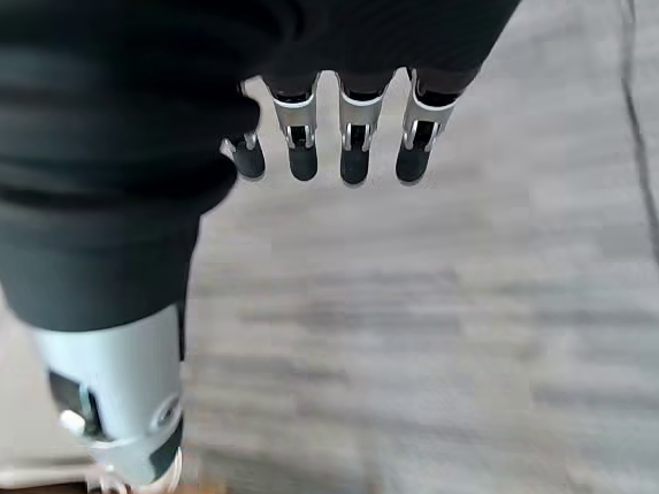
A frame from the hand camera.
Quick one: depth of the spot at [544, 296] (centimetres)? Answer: The spot at [544, 296] is at a depth of 55.6 centimeters.
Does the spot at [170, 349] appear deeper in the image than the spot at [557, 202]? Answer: no
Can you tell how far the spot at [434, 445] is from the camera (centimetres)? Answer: The spot at [434, 445] appears at a camera distance of 54.3 centimeters.
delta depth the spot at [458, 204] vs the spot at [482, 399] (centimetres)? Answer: How much farther the spot at [458, 204] is than the spot at [482, 399] from the camera: 12.0 centimeters.
